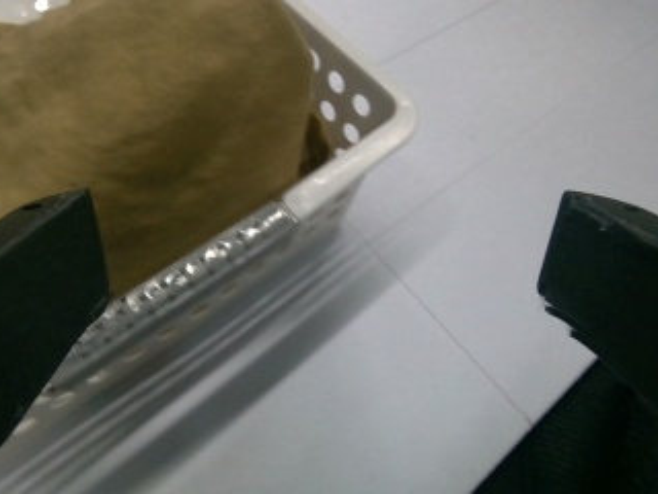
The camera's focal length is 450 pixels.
Query: Range to the surface at 50,241?
Result: 0.068 meters
Query: Work out how far the point at pixel 110,124 is from the camera's viewpoint.
Result: 0.126 meters
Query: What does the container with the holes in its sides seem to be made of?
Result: Light-coloured plastic
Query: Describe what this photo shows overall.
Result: A pale basket with round holes in its sides sits on a light surface marked with thin straight lines, and something brown fills it. Two dark gripper fingers reach in from the left and right edges. A dark area fills the bottom right corner.
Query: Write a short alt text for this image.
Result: A gripper's view of a light-coloured basket holding a brown item.
